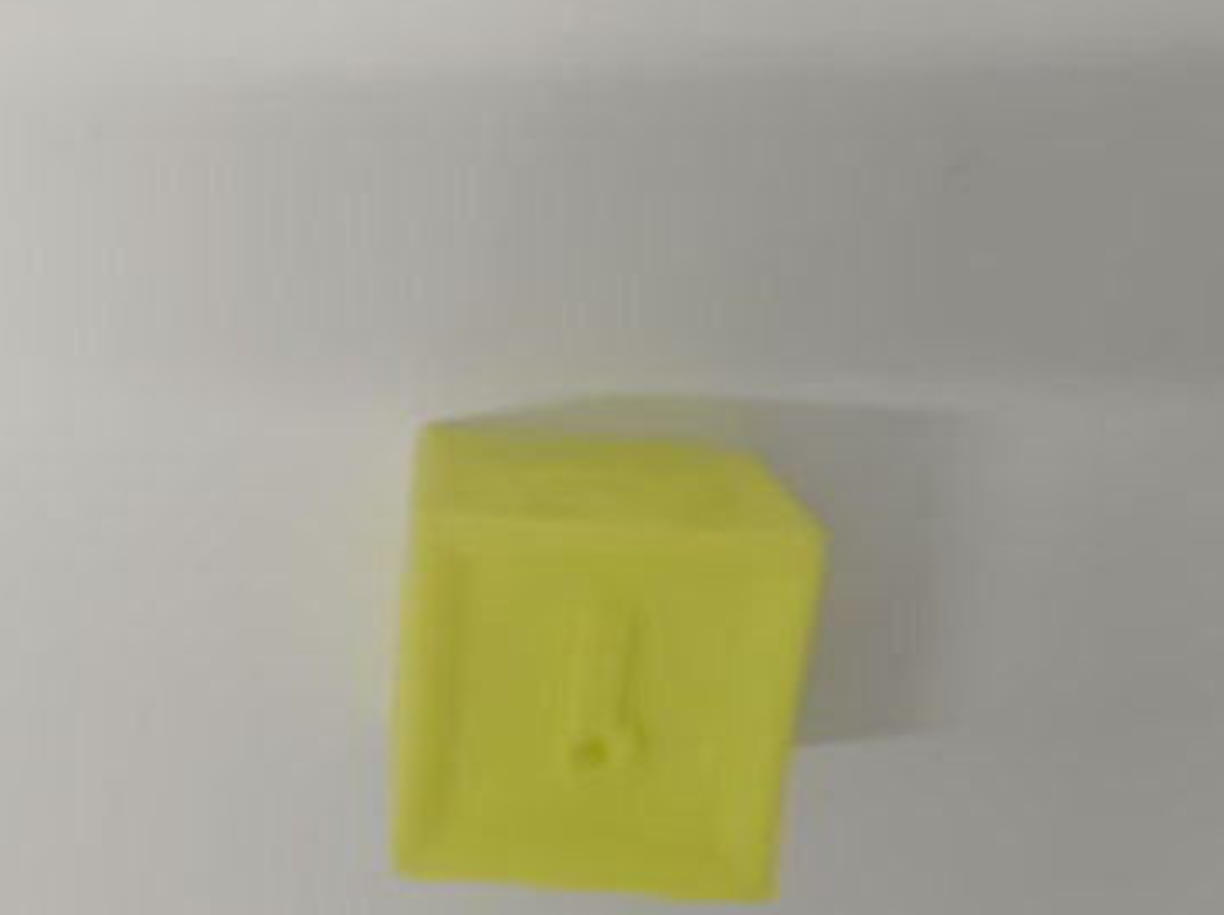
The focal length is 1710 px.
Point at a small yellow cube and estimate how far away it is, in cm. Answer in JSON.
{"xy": [605, 632], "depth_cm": 23.3}
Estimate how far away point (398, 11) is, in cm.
25.6
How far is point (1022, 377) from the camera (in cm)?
27.1
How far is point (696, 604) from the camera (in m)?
0.23
